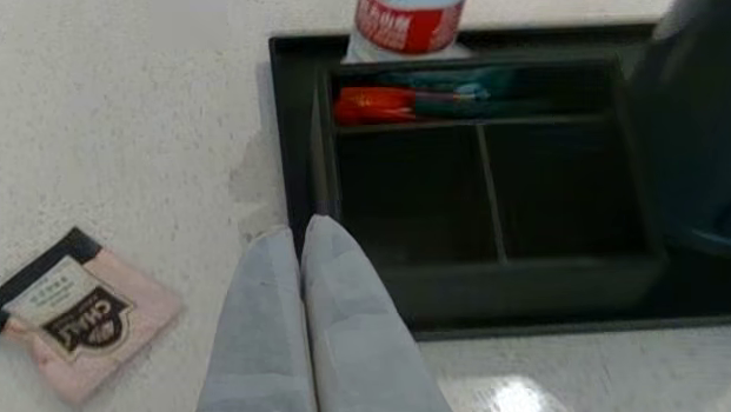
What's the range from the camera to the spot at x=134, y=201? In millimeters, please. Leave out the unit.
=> 469
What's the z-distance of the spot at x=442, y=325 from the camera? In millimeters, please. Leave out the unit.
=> 427
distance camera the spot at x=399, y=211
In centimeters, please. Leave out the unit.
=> 45.7
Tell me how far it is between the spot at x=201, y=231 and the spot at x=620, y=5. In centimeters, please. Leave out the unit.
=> 38.0
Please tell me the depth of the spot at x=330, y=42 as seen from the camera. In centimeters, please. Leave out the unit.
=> 56.4
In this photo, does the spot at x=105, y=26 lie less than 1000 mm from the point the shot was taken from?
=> yep
